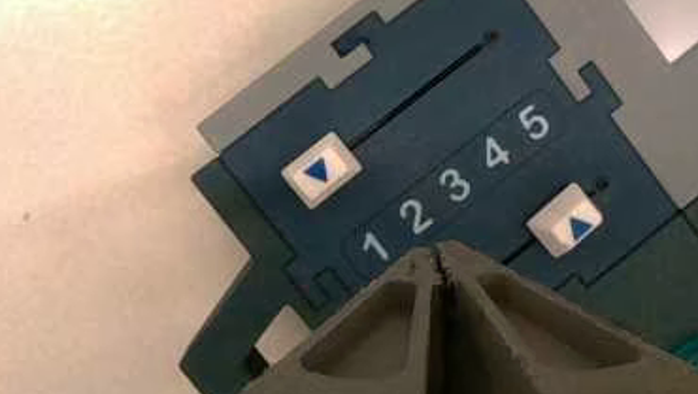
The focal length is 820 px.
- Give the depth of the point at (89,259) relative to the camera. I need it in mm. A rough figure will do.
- roughly 246 millimeters
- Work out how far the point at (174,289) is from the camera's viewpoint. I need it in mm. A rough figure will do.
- roughly 249 millimeters
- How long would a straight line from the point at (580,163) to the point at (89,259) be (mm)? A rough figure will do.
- roughly 148 millimeters
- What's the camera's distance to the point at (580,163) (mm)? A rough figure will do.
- roughly 243 millimeters
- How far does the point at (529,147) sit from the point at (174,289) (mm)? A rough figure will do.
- roughly 114 millimeters
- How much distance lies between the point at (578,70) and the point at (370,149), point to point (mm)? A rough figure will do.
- roughly 66 millimeters
